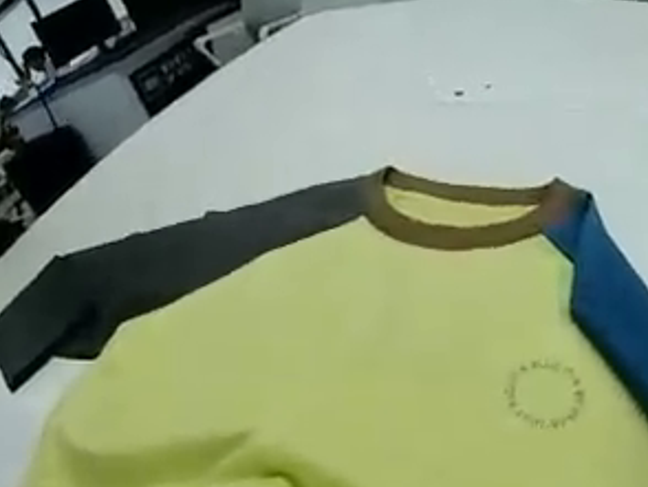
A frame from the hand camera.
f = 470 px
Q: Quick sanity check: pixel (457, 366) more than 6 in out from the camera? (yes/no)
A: yes
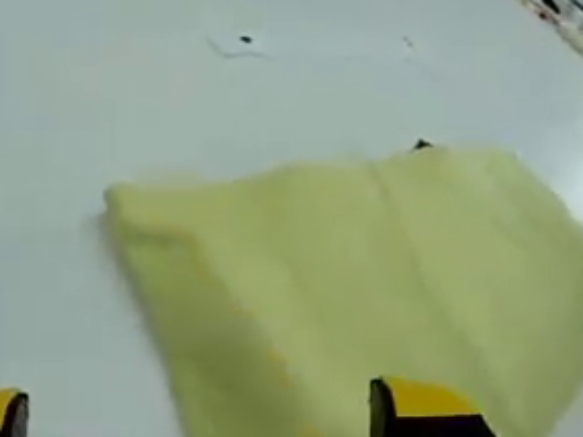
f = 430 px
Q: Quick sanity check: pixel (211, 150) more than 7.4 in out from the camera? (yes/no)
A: yes
